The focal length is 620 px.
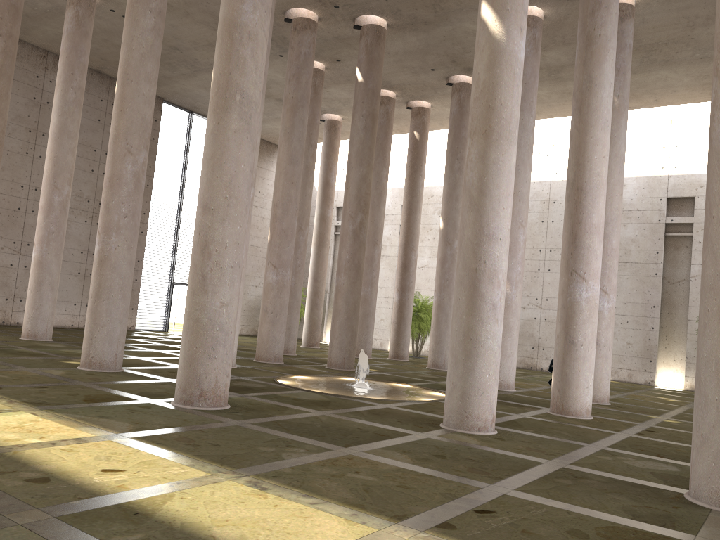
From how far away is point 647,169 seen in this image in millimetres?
24941

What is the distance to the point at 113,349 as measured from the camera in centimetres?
1251

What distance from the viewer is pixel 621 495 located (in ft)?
21.2

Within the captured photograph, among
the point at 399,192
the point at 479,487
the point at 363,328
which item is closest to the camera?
the point at 479,487

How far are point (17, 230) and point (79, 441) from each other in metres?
19.6

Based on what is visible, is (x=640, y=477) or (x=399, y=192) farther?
(x=399, y=192)

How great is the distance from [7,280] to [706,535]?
2378 centimetres

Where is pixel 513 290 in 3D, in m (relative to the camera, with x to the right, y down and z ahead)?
(4.11, 0.55, 16.66)

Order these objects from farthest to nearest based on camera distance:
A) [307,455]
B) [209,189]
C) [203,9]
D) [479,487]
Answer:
[203,9]
[209,189]
[307,455]
[479,487]

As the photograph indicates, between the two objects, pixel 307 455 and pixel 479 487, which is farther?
pixel 307 455

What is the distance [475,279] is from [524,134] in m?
8.78

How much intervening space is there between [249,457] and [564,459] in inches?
163

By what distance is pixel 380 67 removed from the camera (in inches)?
737

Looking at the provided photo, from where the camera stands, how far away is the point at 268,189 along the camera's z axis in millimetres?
33857

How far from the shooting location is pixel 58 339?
19038 millimetres

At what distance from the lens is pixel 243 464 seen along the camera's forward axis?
623 cm

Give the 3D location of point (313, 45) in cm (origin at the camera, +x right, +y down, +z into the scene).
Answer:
(-141, -676, 1877)

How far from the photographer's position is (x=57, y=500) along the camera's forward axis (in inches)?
183

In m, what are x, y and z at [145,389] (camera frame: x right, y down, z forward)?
(-3.63, 2.02, 10.52)

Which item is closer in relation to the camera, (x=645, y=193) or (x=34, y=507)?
(x=34, y=507)

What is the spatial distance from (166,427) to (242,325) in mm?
25357

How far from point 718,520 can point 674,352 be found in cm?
1993

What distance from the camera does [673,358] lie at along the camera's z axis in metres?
23.8
